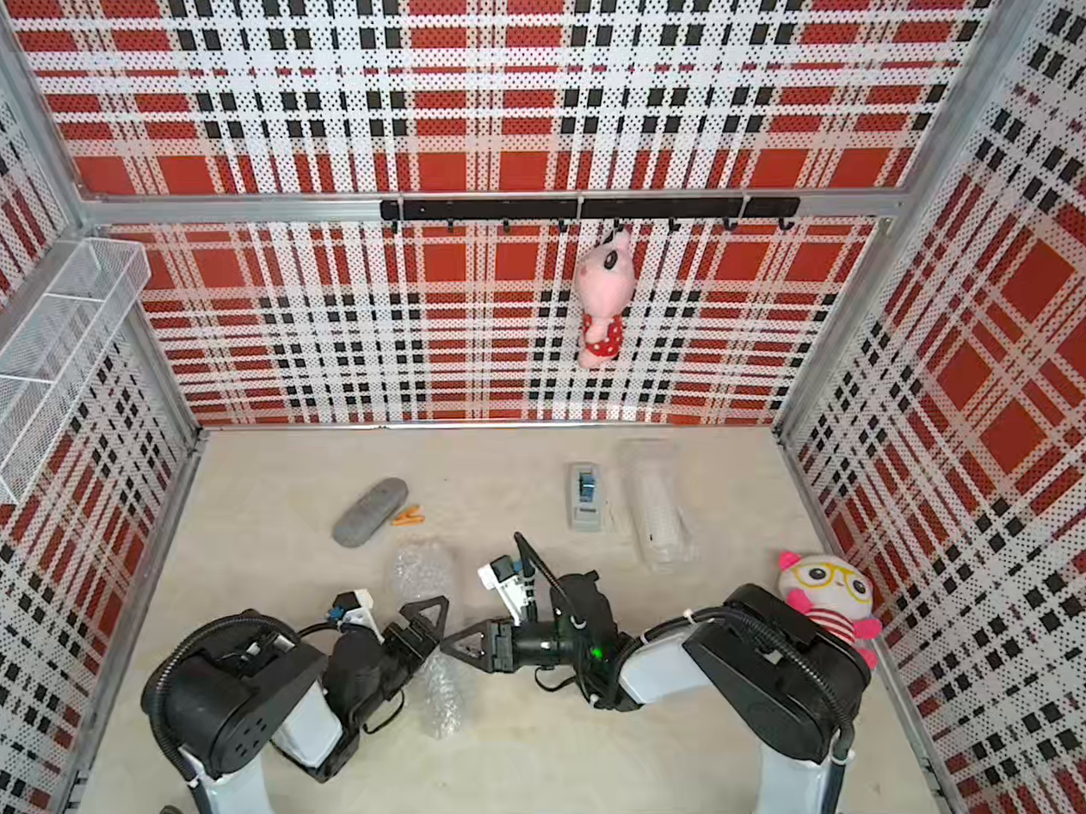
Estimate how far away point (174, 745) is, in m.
0.50
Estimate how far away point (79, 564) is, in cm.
93.6
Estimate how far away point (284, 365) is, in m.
1.18
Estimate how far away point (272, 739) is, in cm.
52.6
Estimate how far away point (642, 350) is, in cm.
116.6
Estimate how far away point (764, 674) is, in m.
0.51
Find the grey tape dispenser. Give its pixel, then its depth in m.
(585, 481), 1.071 m
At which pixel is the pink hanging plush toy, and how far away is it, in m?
(601, 286), 0.925 m
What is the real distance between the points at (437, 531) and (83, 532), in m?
0.54
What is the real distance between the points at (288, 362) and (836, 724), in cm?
100.9
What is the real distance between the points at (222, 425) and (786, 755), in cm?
112.3
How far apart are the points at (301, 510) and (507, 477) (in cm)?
37.6
